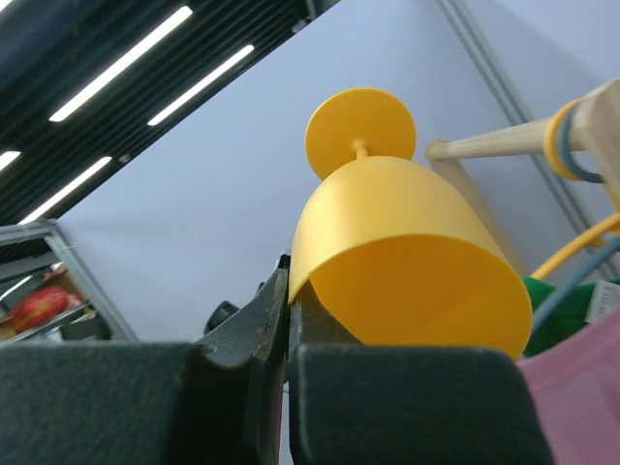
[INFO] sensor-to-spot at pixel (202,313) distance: 36 inches
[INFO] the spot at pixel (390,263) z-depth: 6 inches
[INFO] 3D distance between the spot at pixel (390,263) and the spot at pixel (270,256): 29 inches
